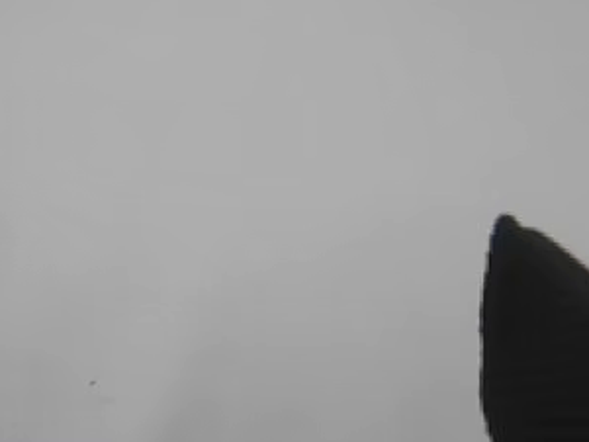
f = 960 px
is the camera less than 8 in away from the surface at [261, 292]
No

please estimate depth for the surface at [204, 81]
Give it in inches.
Depth: 17.2 in.

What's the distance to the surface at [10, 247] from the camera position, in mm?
Depth: 344 mm.

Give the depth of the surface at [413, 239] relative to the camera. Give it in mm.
It's 374 mm away.

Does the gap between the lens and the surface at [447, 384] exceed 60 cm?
No

